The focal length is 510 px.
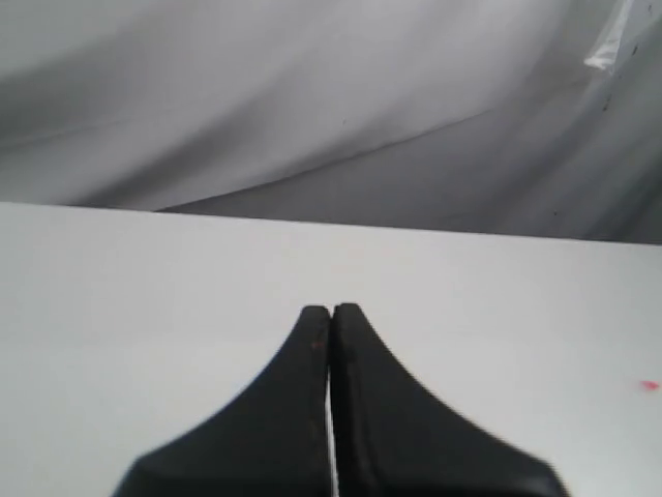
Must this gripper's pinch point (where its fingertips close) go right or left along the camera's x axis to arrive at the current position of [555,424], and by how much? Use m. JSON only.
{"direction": "right", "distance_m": 0.223}

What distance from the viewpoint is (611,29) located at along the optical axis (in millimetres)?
945

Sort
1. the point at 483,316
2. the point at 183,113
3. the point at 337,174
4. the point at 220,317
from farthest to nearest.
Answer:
the point at 337,174 → the point at 183,113 → the point at 483,316 → the point at 220,317

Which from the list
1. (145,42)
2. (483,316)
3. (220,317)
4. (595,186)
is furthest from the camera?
(595,186)

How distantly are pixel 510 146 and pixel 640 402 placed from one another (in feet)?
2.078

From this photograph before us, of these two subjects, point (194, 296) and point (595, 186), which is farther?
point (595, 186)

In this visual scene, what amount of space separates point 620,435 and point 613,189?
0.810m

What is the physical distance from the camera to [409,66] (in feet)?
3.062

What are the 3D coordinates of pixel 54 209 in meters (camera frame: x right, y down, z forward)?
(-0.384, -0.022, 0.719)

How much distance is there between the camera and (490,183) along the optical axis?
3.691ft

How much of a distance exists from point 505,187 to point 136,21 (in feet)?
2.645

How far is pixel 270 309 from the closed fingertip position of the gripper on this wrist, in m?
0.491

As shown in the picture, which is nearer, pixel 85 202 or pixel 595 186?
pixel 85 202

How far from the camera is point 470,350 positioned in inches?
23.14

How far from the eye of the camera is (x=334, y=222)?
1120 mm

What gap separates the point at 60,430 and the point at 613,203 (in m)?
1.192

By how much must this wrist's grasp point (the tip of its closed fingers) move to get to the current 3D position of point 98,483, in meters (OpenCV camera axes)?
(-0.181, 0.169, 0.281)

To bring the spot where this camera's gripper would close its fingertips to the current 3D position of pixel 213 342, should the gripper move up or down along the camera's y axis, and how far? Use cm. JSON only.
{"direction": "down", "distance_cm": 9.2}

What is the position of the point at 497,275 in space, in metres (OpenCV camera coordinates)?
(0.239, 0.072, 0.728)

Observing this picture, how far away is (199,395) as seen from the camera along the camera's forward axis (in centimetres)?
48.3

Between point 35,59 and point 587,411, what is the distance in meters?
0.917

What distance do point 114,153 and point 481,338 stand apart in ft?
2.340

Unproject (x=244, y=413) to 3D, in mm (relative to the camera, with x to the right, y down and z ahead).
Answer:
(-12, 26, 71)

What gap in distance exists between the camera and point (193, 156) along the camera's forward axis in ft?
3.192

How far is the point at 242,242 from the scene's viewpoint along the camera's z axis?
713mm

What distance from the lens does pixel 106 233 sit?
687 mm

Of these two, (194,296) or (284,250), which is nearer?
(194,296)
